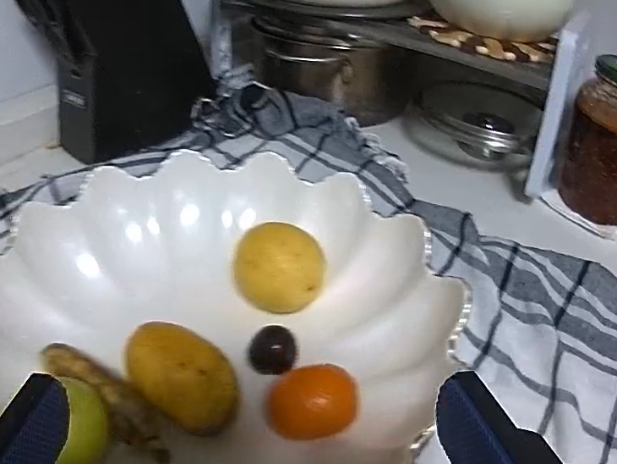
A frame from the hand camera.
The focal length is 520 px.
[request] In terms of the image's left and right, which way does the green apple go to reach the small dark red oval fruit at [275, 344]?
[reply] right
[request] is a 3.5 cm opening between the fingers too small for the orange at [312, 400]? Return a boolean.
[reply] true
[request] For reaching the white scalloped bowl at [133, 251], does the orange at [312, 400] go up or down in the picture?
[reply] up
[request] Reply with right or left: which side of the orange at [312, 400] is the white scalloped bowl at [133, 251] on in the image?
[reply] left
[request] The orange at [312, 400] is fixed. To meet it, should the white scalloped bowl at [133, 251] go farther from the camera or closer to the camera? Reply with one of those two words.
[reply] closer
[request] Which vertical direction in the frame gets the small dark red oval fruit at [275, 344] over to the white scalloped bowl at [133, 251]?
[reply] up
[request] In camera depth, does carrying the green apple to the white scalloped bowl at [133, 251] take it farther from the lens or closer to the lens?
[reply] farther
